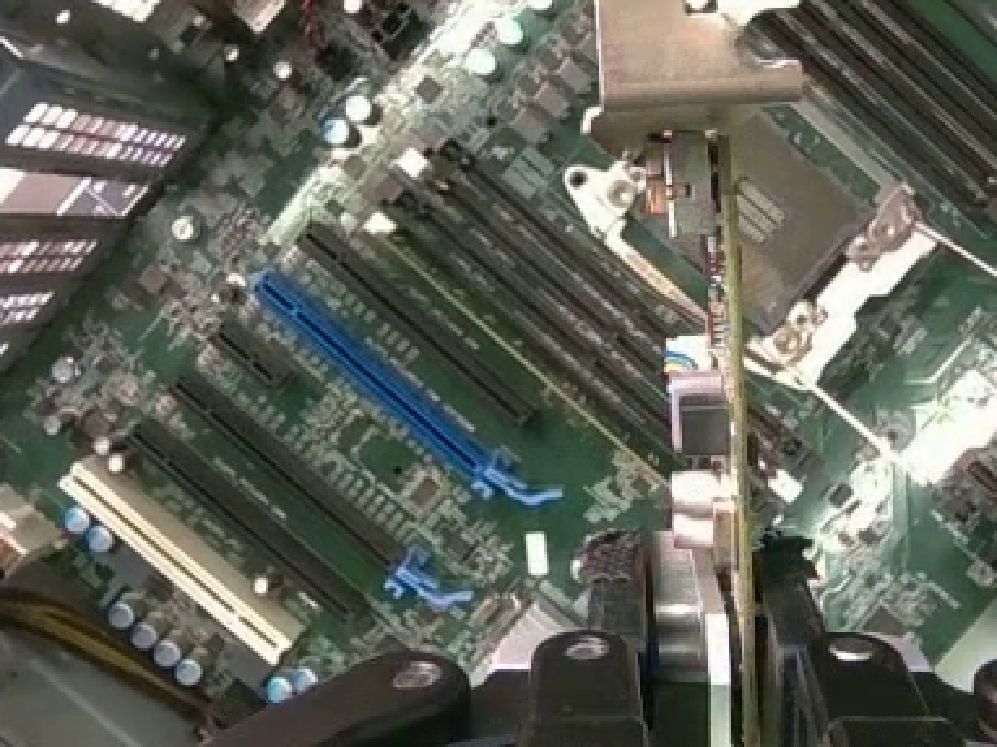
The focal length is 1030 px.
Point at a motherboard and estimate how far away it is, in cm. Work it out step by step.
Position in the image: (337, 420)
Endpoints: (217, 55), (973, 618)
Span in pixels = √((973 − 217)² + (618 − 55)²) = 943 px
Real span ≈ 29.9 cm
Distance = focal length × real span ÷ span in pixels = 1030 × 29.9 ÷ 943 = 32.7 cm
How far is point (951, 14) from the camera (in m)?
0.324
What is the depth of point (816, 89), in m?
0.323
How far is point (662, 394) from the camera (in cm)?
32.3
